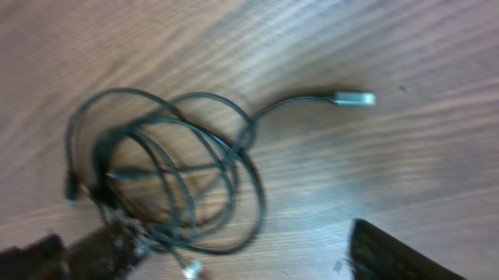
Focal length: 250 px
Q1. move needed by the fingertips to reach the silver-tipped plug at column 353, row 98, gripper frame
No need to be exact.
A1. Right by 8 centimeters / up by 2 centimeters / forward by 12 centimeters.

